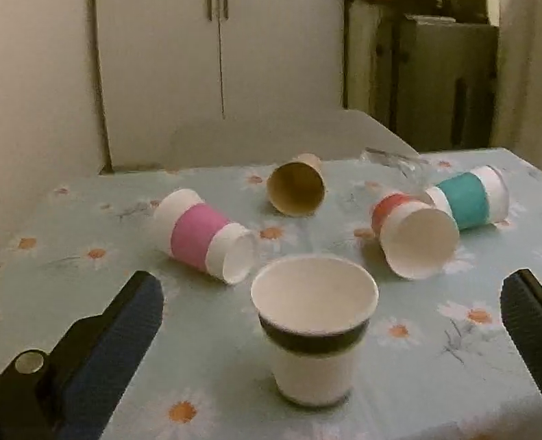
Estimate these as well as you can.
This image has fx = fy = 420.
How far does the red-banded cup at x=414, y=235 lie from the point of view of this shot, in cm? 37.6cm
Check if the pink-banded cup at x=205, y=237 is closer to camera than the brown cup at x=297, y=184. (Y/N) Y
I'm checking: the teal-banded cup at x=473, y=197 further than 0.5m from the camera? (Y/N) N
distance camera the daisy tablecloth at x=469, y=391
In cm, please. 26.4cm
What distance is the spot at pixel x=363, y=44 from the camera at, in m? 1.468m
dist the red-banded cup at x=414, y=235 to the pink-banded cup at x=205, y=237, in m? 0.192m
